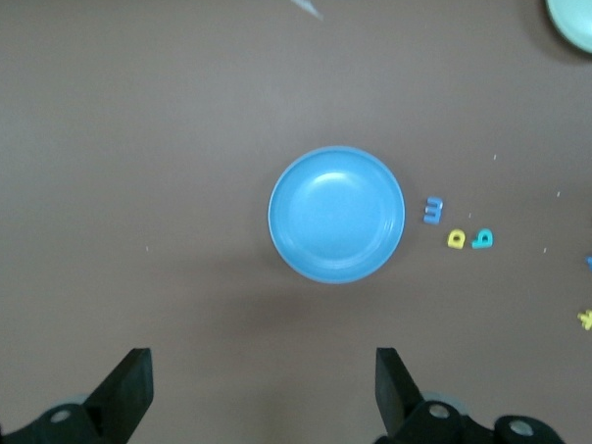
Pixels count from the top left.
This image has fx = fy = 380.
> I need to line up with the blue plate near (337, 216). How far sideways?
right by 8.2 cm
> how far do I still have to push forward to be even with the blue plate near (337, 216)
about 40.6 cm
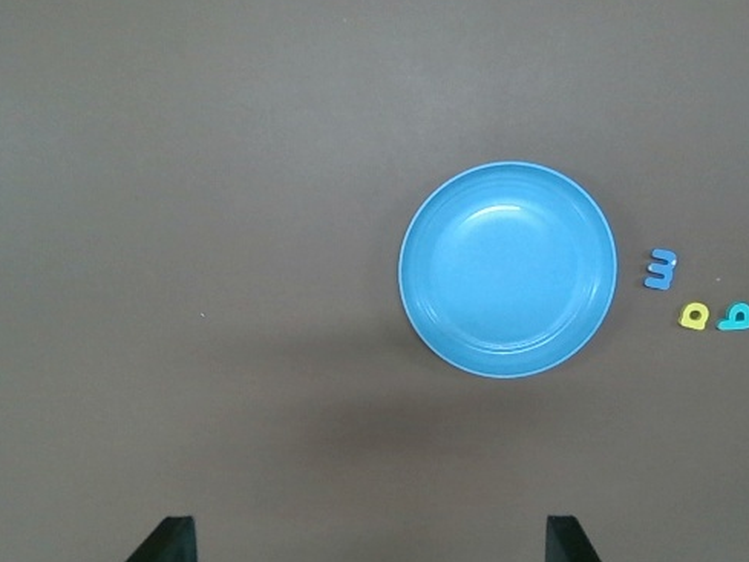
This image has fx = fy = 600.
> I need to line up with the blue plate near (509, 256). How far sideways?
right by 10.1 cm
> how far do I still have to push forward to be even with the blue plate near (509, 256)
about 39.6 cm
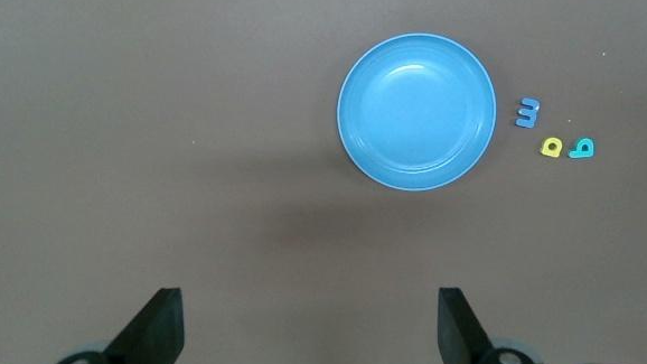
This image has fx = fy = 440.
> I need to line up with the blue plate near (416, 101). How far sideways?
right by 10.9 cm
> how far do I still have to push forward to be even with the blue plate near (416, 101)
about 39.8 cm
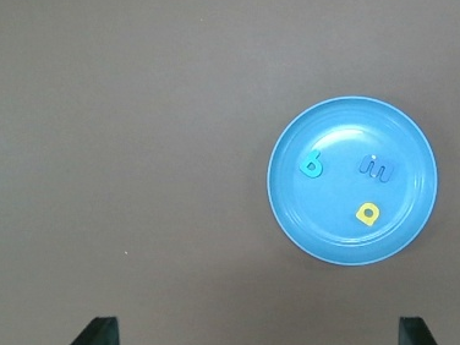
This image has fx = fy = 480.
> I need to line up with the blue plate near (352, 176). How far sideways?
right by 8.5 cm
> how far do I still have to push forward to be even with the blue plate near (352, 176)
about 40.5 cm
